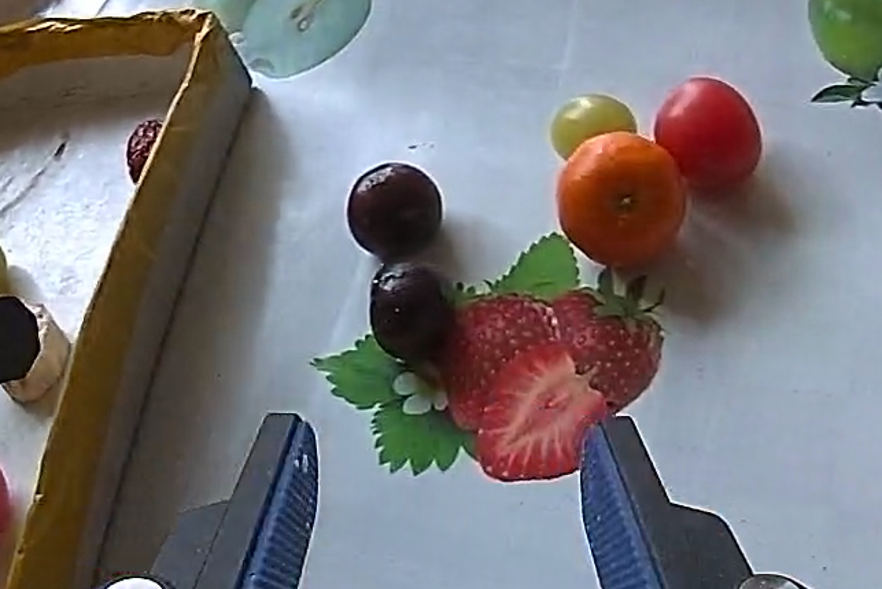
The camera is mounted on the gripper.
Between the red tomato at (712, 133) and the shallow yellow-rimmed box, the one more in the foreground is the red tomato.
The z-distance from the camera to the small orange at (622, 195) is 21.7cm.
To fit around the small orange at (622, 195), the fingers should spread 3.5cm.
